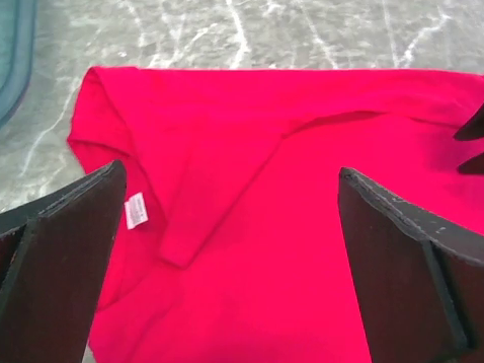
Q1. Is the fingertip distance to the red t-shirt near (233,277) shorter than 40 cm? Yes or no?
A1. yes

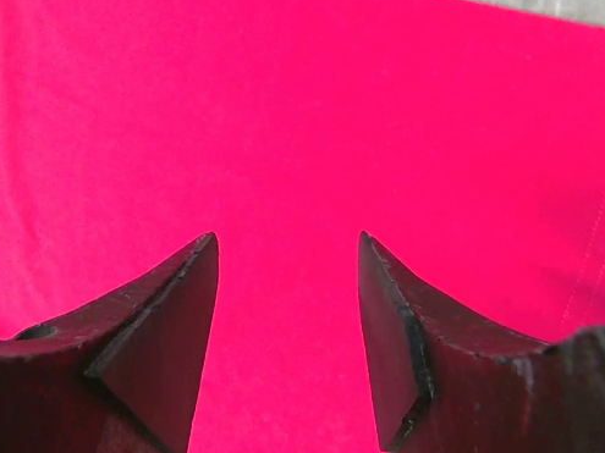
Q2. Is the fingertip distance to the red cloth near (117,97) shorter than 40 cm? Yes or no?
A2. yes

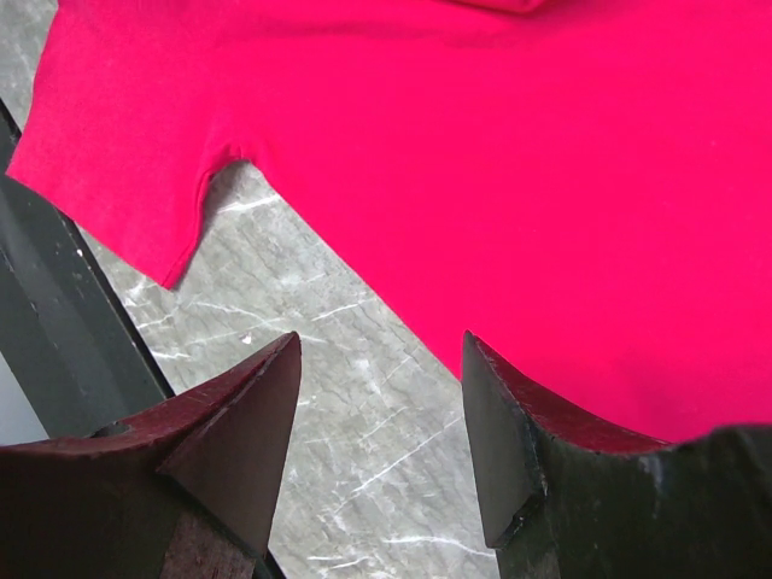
Q3. Is the fingertip distance to the red cloth near (545,181) shorter than 27 cm? Yes or no?
A3. yes

